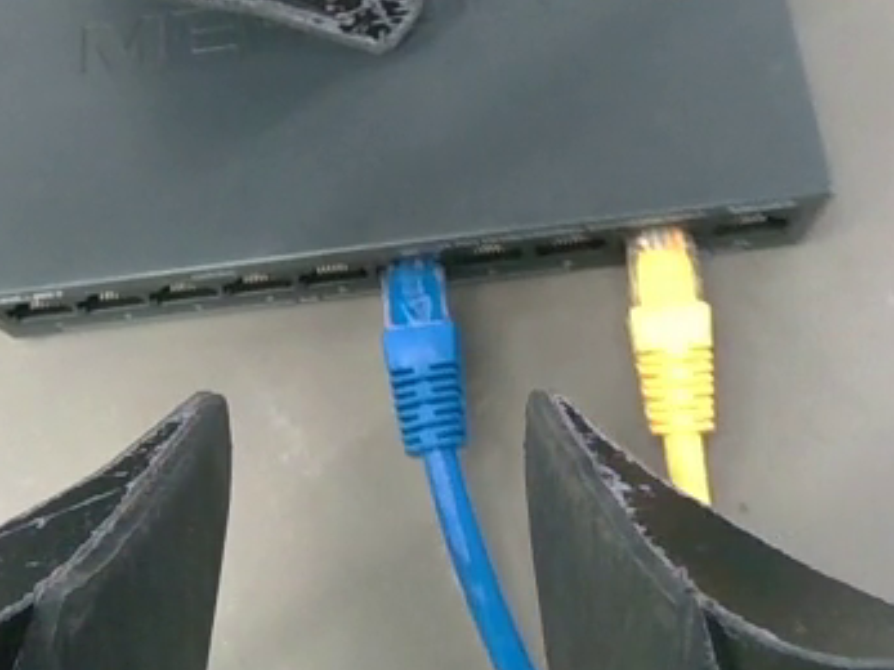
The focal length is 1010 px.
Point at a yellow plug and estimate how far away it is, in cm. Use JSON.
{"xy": [671, 320], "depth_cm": 17.3}
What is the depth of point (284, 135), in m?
0.19
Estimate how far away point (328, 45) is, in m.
0.19
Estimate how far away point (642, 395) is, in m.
0.18
